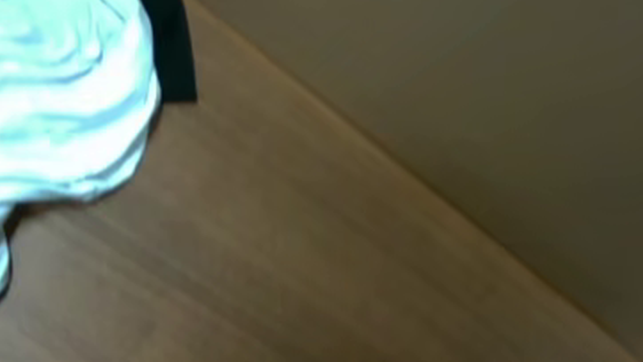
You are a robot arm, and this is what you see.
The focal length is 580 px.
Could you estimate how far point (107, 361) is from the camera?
15.9 in
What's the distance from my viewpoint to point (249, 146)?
21.0 in
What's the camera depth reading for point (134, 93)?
18.7 in
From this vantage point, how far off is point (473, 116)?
20.4 in
